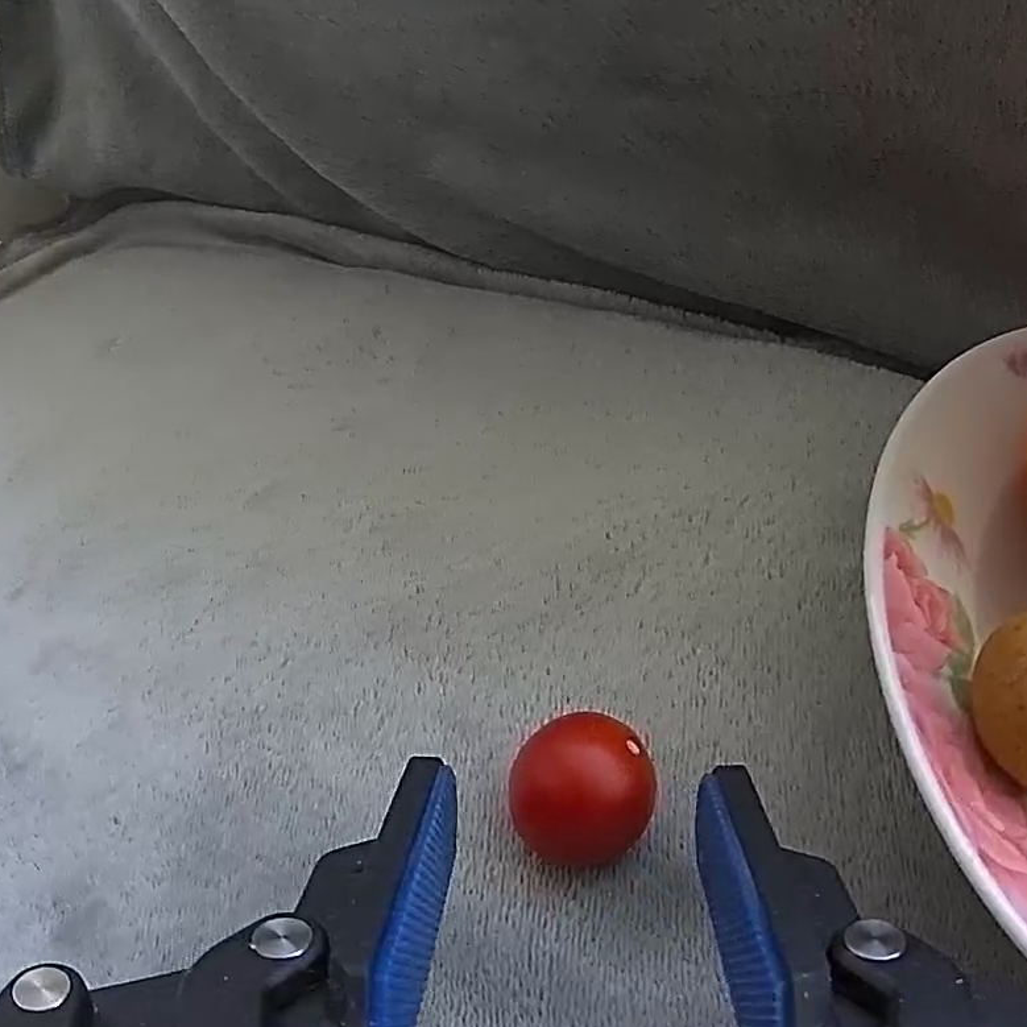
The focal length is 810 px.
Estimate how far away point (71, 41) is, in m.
0.253
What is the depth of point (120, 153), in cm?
28.8
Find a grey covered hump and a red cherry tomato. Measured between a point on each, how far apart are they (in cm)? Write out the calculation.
Grey covered hump: pixel (827, 38), depth: about 13.7 cm
Red cherry tomato: pixel (579, 786), depth: about 12.3 cm
Gap across the image: about 15.6 cm
Depth gap = 13.7 - 12.3 = 1.4 cm
Distance = sqrt(gap across the image^2 + depth gap^2) = sqrt(15.6^2 + 1.4^2) = 15.7 cm
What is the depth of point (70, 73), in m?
0.266
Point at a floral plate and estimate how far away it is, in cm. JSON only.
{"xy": [939, 671], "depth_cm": 12.0}
